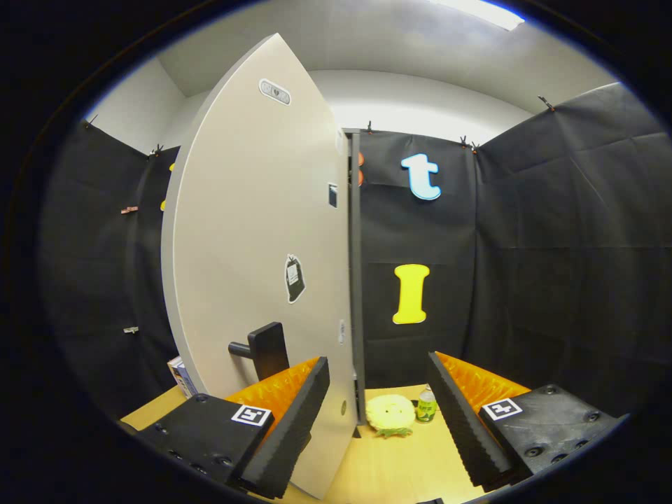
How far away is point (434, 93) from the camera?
100.0 centimetres

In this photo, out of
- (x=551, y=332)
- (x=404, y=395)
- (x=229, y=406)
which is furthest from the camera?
(x=404, y=395)

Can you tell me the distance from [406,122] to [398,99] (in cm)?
21.7

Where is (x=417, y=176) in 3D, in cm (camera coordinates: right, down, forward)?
(35.7, -40.3, 94.5)

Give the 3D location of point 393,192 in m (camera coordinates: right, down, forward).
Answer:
(0.241, -0.302, 0.948)

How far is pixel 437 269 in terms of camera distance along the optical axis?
91.7cm

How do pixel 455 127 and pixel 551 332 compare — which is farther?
pixel 455 127

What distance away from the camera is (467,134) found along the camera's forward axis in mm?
964

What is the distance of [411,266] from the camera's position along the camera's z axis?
0.93 m

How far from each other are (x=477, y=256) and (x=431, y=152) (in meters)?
0.62

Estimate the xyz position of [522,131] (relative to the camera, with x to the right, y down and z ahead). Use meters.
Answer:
(0.711, -0.583, 0.564)

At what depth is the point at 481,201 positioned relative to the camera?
2.960ft

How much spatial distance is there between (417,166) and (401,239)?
0.41 metres

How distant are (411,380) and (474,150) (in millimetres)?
1379

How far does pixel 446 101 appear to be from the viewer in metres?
0.99

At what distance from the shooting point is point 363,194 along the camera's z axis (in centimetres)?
95.7

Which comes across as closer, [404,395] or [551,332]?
[551,332]

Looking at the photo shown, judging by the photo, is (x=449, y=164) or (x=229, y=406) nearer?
(x=229, y=406)

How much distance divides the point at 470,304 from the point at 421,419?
64.4 cm

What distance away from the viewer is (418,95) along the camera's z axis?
1.00 meters

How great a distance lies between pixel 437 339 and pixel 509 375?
39.7cm

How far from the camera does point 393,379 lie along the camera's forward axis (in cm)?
89.7

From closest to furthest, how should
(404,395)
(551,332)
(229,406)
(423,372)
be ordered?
(229,406) < (551,332) < (404,395) < (423,372)
